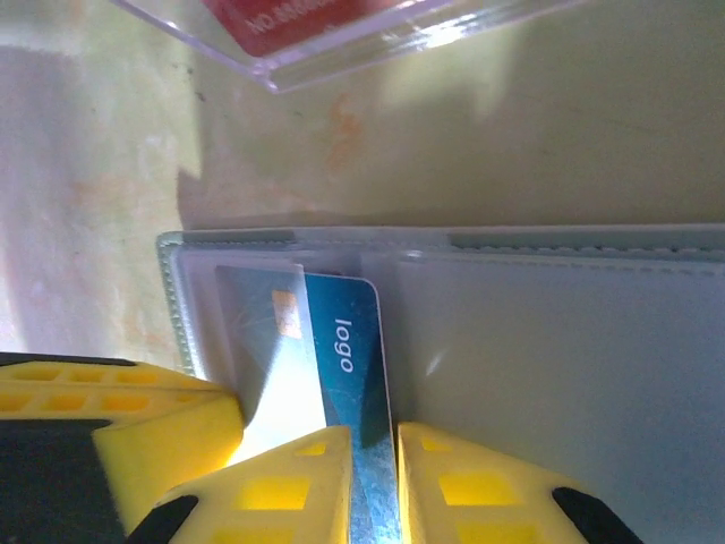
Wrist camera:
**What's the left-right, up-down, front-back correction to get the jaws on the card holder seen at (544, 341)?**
29 millimetres right, 30 millimetres up and 6 millimetres back

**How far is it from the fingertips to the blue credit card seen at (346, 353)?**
about 20 millimetres

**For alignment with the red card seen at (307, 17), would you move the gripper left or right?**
left

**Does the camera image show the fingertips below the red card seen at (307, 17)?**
yes

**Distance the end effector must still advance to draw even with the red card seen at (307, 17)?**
about 17 millimetres

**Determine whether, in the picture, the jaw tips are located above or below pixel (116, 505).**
above

